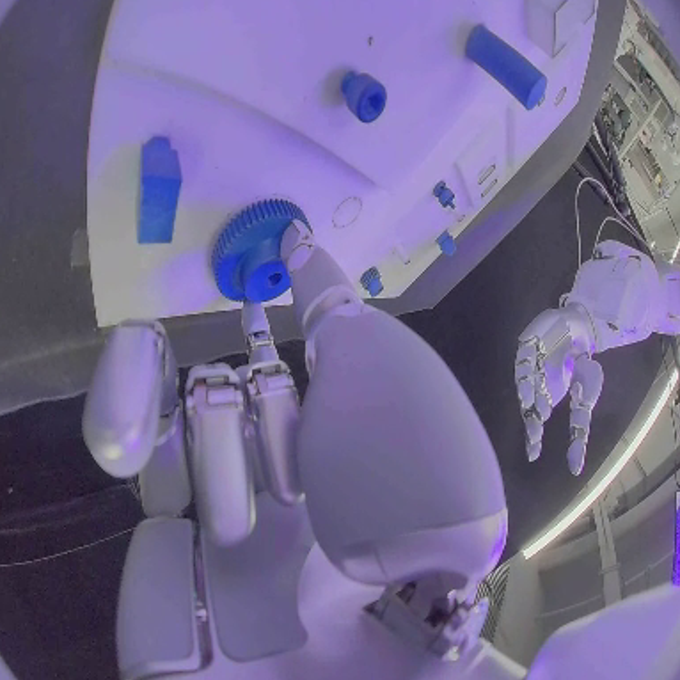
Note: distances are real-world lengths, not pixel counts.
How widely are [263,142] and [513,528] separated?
1.426m

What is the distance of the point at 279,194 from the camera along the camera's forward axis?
115 millimetres

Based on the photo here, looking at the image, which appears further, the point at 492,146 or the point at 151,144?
the point at 492,146

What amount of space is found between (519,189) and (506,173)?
0.417 feet

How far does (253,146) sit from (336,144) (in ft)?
0.122

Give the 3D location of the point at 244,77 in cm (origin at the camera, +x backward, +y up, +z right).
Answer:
(-5.4, 6.6, -2.9)

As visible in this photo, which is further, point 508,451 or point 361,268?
point 508,451

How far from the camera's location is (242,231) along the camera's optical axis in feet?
0.343

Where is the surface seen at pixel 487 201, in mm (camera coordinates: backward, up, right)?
(-275, 150, 203)

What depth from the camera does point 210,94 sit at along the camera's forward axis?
59mm

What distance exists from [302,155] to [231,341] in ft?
0.521

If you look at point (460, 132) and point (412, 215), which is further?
point (412, 215)

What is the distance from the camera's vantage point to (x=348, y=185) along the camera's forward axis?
0.454ft

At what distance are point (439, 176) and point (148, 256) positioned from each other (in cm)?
21.6

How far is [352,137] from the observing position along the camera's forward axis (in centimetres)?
9.7

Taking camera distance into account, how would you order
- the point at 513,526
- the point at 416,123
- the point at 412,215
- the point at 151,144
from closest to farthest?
1. the point at 151,144
2. the point at 416,123
3. the point at 412,215
4. the point at 513,526

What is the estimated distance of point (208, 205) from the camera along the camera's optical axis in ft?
0.311

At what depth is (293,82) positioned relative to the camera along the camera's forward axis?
0.064 metres

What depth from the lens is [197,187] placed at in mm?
84

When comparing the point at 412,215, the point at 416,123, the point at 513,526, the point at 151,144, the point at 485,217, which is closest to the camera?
the point at 151,144

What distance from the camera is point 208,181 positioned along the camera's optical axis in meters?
0.086

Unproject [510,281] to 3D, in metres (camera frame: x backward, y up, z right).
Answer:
(-0.649, 0.147, 0.541)

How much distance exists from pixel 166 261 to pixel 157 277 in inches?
0.43
